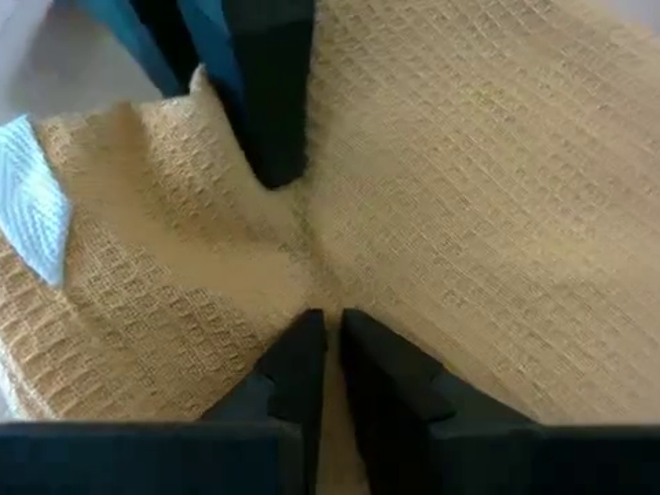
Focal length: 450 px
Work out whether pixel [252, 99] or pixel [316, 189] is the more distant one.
pixel [316, 189]
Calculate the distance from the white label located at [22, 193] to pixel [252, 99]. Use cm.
6.0 cm
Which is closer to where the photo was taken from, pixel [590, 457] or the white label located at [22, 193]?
pixel [590, 457]
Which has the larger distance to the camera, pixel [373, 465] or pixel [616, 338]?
pixel [616, 338]
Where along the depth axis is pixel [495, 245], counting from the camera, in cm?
11.7 cm
